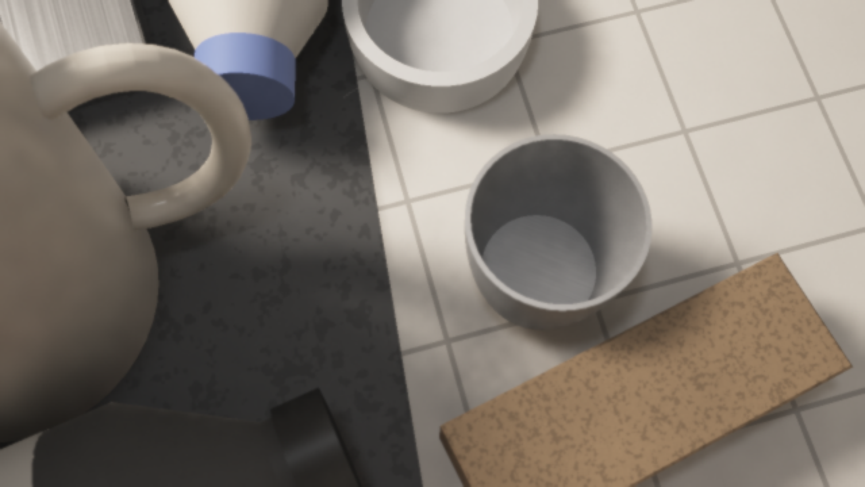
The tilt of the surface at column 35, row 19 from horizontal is 0°.
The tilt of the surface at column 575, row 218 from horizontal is 77°.
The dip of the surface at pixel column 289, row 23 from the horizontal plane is 64°.
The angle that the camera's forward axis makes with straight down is 19°.
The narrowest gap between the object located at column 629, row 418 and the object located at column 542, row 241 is 0.8 centimetres.
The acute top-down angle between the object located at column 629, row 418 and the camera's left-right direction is 27°.
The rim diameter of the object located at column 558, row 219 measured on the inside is 4.6 centimetres.
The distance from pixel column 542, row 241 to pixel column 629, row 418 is 6.5 centimetres.
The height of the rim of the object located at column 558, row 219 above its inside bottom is 4.4 centimetres.
